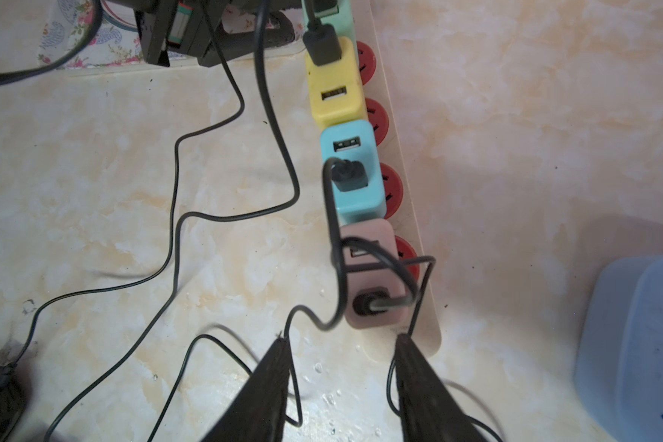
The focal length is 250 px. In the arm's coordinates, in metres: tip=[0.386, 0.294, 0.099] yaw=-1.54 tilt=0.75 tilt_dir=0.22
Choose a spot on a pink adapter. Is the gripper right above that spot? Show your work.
Pink adapter: at (372, 276)
Going straight down, the gripper lands at: (359, 327)
Gap right in the picture ≈ 0.012 m
Gap up in the picture ≈ 0.026 m
Picture right, in the arm's axes = (cos(yaw), sin(yaw)) = (cos(-1.54), sin(-1.54)) = (0.031, -1.000)
Picture up, in the arm's axes = (-sin(yaw), cos(yaw)) = (1.000, 0.031)
Move = gap right × picture right + gap up × picture up = 0.012 × (0.031, -1.000) + 0.026 × (1.000, 0.031) = (0.026, -0.011) m
Target = tip + move = (0.386, 0.294) + (0.026, -0.011) = (0.412, 0.283) m
Distance to move = √(0.026² + (-0.011)²) = 0.028 m
Lined up (within 0.02 m)? 0.028 ≥ 0.02, so no
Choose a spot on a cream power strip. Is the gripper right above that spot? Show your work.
Cream power strip: at (429, 334)
Going straight down, the gripper lands at: (359, 327)
Gap right in the picture ≈ 0.040 m
Gap up in the picture ≈ -0.002 m
Picture right, in the arm's axes = (cos(yaw), sin(yaw)) = (cos(-1.54), sin(-1.54)) = (0.031, -1.000)
Picture up, in the arm's axes = (-sin(yaw), cos(yaw)) = (1.000, 0.031)
Move = gap right × picture right + gap up × picture up = 0.040 × (0.031, -1.000) + (-0.002) × (1.000, 0.031) = (-0.001, -0.040) m
Target = tip + move = (0.386, 0.294) + (-0.001, -0.040) = (0.385, 0.254) m
Distance to move = √((-0.001)² + (-0.040)²) = 0.040 m
Lined up (within 0.02 m)? 0.040 ≥ 0.02, so no
